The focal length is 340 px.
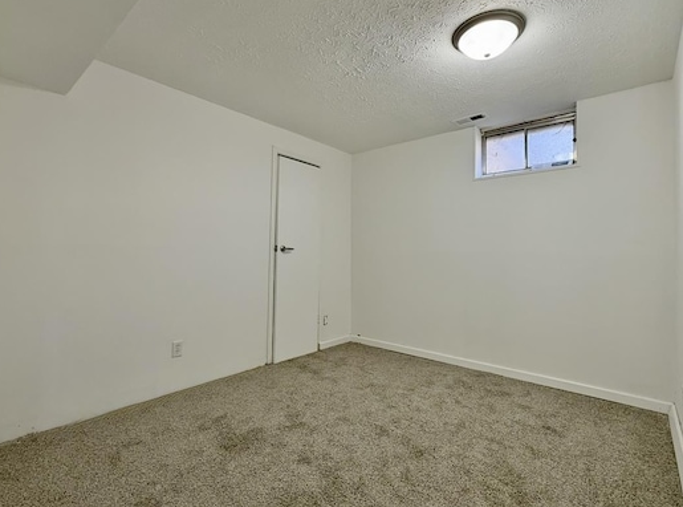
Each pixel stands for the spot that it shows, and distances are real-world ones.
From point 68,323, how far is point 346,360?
233 cm

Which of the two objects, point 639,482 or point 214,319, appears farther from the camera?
point 214,319

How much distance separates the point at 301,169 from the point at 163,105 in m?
1.45

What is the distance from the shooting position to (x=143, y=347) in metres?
2.49

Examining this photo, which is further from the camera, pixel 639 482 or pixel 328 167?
pixel 328 167

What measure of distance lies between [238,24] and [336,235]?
2.58m

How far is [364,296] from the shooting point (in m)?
4.21

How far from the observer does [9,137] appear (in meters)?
1.95

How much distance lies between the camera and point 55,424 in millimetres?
2102

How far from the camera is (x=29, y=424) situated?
6.62ft

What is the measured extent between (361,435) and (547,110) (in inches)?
118

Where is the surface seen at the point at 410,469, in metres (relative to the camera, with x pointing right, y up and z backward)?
(0.35, -1.08, -1.73)

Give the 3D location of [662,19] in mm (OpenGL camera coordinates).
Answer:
(1709, 1248, -1759)

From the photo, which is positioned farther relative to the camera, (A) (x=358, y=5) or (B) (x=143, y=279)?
(B) (x=143, y=279)

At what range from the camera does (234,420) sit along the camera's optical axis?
2225 mm

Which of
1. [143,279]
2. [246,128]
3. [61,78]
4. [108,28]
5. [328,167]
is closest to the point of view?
[108,28]

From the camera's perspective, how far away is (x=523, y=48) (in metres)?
2.03

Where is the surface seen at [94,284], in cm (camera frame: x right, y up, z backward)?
(-164, -20, -226)

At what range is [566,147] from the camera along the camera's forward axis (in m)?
2.91

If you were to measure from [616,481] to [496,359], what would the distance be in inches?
60.9

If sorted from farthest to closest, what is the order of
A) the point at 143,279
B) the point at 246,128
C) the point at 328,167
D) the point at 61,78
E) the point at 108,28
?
the point at 328,167 → the point at 246,128 → the point at 143,279 → the point at 61,78 → the point at 108,28

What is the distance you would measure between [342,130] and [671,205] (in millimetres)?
2737

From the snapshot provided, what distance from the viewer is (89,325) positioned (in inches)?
88.2
